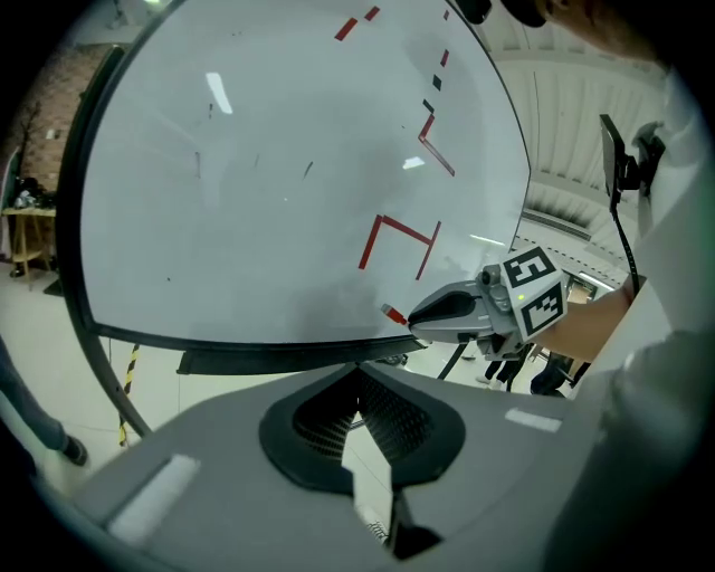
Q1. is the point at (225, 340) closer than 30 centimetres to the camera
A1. yes

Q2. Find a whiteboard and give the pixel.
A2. (279, 168)

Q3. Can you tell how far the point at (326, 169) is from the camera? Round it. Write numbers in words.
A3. seventeen centimetres

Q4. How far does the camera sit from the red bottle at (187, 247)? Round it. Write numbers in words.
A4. no red bottle visible

